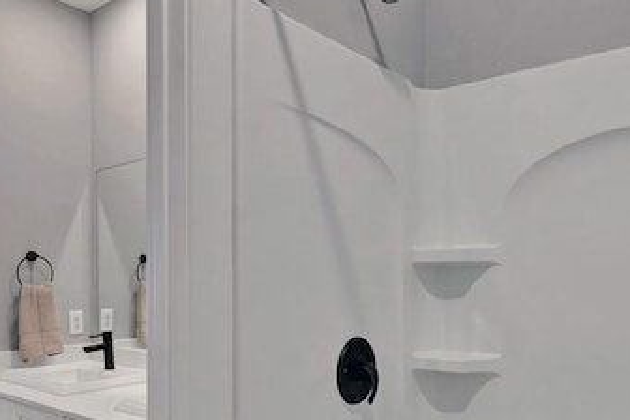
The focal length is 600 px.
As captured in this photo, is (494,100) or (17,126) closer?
(494,100)

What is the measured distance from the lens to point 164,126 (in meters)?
1.08

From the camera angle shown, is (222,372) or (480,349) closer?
(222,372)

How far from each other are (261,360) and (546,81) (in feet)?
3.16

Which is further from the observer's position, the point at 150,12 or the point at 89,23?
the point at 89,23

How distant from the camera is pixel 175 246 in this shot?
104 cm

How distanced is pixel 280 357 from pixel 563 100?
0.91 m

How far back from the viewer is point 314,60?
1.33 metres

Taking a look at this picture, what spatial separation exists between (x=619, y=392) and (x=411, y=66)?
976mm

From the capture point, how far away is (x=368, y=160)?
4.89 ft

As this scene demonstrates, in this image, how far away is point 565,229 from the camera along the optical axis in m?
1.51

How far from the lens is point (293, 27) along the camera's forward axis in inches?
50.7

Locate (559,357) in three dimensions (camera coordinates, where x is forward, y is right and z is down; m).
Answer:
(1.49, 0.58, 0.36)

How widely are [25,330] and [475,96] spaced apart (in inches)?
83.0

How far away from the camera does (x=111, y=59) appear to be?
9.52 feet

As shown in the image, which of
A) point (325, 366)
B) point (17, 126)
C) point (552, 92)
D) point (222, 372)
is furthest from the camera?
point (17, 126)

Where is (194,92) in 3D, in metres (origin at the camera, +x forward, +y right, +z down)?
(1.07, -0.22, -0.20)

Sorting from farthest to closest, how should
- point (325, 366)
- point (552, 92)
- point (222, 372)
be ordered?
1. point (552, 92)
2. point (325, 366)
3. point (222, 372)

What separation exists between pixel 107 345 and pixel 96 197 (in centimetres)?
84

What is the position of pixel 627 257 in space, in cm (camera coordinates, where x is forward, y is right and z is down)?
(144, 69, 11)

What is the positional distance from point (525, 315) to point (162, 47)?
1.07m

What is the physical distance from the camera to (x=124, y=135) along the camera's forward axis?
2825mm

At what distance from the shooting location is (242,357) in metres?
1.11
